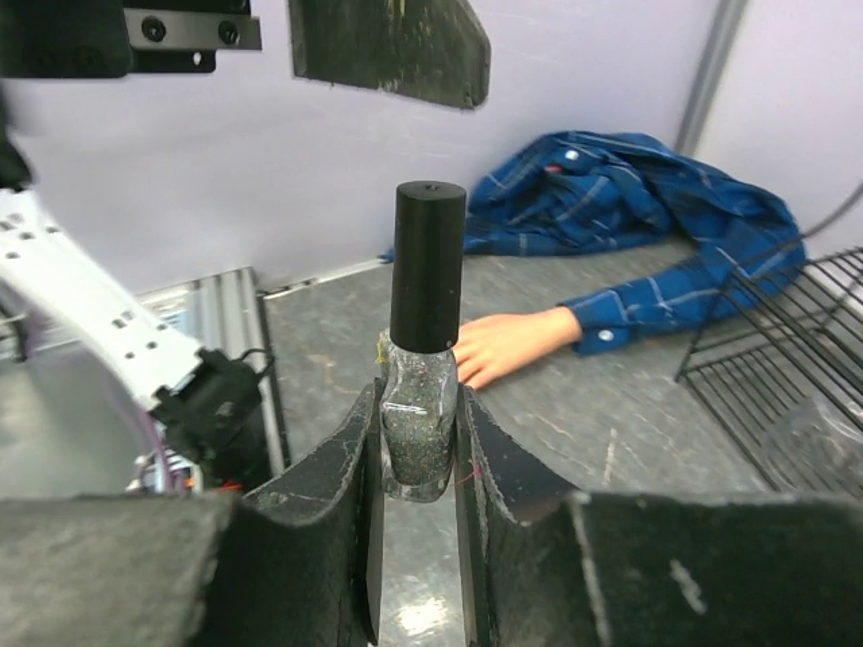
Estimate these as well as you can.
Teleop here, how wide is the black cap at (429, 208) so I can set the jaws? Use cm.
1.4 cm.

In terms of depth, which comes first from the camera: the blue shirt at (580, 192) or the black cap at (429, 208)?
The black cap.

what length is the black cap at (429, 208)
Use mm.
36 mm.

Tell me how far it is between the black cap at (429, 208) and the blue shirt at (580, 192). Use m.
0.646 m.

